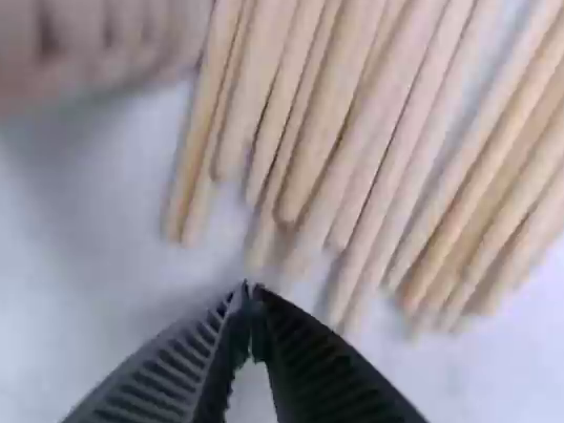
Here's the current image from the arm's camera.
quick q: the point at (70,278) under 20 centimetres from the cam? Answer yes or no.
yes
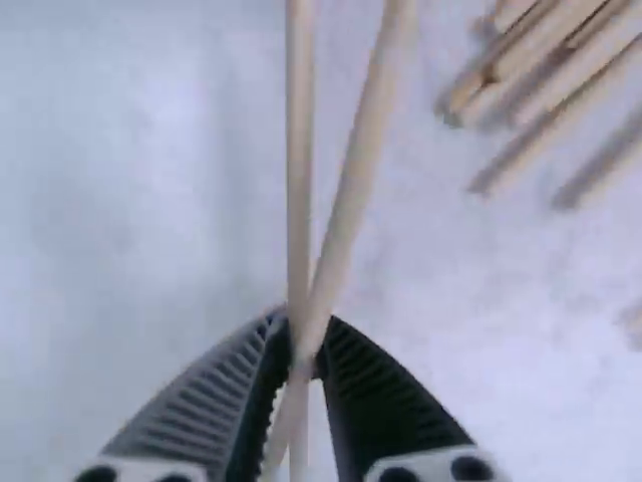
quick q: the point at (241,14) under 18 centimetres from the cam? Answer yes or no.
yes
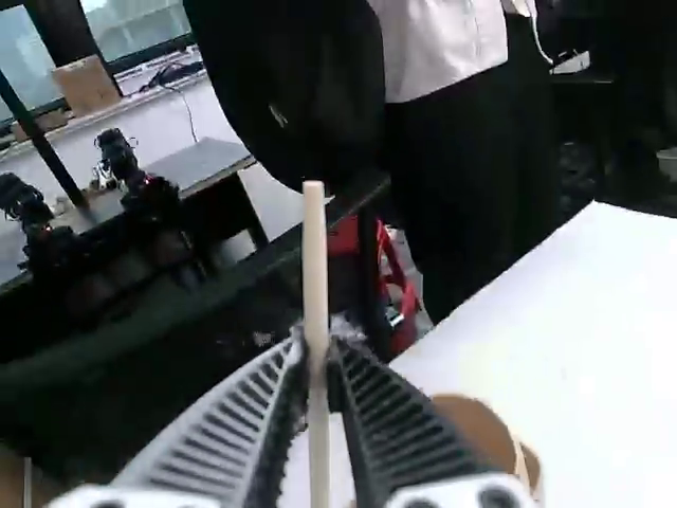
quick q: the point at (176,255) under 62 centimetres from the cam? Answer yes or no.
no
